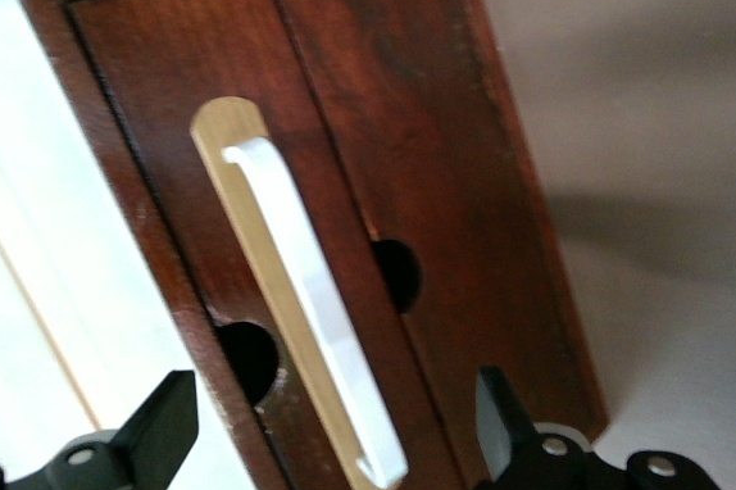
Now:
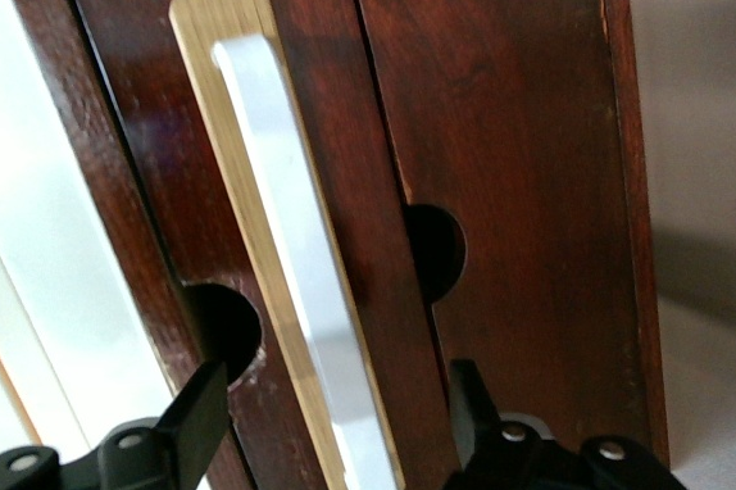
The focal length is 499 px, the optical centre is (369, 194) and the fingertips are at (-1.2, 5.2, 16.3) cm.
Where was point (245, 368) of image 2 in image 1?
[270, 386]
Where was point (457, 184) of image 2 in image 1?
[407, 221]
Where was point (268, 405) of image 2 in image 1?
[293, 414]
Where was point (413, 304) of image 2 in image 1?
[389, 316]
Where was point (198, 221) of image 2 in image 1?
[226, 275]
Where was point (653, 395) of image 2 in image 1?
[583, 364]
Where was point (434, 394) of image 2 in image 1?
[416, 386]
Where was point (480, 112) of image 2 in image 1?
[415, 167]
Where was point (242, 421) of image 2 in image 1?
[275, 431]
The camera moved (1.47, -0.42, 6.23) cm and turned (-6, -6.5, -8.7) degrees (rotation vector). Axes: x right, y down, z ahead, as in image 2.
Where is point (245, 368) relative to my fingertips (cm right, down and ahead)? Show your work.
In image 1: (270, 386)
Lens distortion: small
Without the rotation = (270, 386) rotated by (6, 6.5, 8.7) degrees = (307, 313)
Disparity in x = 307 - 245 = 62 px
Pixels from centre = 307 - 369 = -62 px
Depth = (focal length × move right - pixels from centre × move ahead) / disparity = (499 × 1.47 - (-62) × 6.23) / 62 = (733.53 - (-386.26)) / 62 = 1119.79 / 62 = 18.1 cm
Right of the camera = (x - centre x) × depth / focal length = (245 - 369) × 18.1 / 499 = -4.5 cm
Down from the camera = (y - centre y) × depth / focal length = (368 - 194) × 18.1 / 499 = 6.3 cm
From the fingertips = (right, down, depth) - fingertips = (-4.5, 6.3, 18.1) - (-1.2, 5.2, 16.3) = (-3.3, 1.1, 1.8) cm
Would the fingertips close on that exact spot? no
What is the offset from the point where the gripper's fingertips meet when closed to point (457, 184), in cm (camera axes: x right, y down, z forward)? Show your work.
In image 1: (407, 221)
Lens distortion: small
Without the rotation = (407, 221) rotated by (6, 6.5, 8.7) degrees = (464, 179)
Disparity in x = 464 - 457 = 7 px, too small to triangulate
Estimated depth ≈ 18.5 cm
Right of the camera = (x - centre x) × depth / focal length = (457 - 369) × 18.5 / 499 = 3.3 cm
Down from the camera = (y - centre y) × depth / focal length = (184 - 194) × 18.5 / 499 = -0.4 cm
From the fingertips = (right, down, depth) - fingertips = (3.3, -0.4, 18.5) - (-1.2, 5.2, 16.3) = (4.5, -5.6, 2.2) cm
Would the fingertips close on that exact spot? no
